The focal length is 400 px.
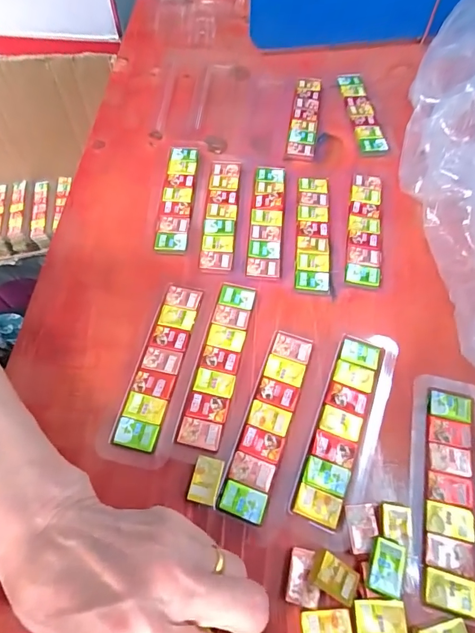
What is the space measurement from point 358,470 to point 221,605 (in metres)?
0.11

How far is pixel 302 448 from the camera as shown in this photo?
249 mm

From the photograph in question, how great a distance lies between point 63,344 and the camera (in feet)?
0.94

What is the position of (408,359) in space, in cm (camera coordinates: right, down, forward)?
(11.7, 3.0, 27.9)

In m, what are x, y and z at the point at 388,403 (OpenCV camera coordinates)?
(0.099, 0.057, 0.267)

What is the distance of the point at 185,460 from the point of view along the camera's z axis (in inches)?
9.69

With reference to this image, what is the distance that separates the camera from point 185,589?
0.17 metres

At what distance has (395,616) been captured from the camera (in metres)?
0.21

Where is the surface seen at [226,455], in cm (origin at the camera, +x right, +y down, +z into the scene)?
(-0.7, 8.5, 24.8)

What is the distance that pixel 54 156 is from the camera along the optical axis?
0.71 metres

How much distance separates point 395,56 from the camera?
486 millimetres

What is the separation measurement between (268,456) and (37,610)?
0.441ft

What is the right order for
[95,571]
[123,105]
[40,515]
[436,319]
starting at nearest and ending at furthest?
[95,571]
[40,515]
[436,319]
[123,105]

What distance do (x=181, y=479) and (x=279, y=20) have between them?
30.93 inches

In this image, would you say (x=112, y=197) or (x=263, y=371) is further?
(x=112, y=197)

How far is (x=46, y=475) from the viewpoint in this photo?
211mm

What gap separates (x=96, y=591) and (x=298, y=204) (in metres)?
0.30

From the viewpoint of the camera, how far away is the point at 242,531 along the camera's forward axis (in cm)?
22.9

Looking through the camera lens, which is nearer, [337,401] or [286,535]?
[286,535]

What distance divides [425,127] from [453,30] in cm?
9.5

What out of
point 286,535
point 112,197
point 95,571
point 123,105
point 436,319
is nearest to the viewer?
point 95,571

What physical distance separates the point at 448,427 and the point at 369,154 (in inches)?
10.43

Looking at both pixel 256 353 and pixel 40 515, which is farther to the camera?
pixel 256 353
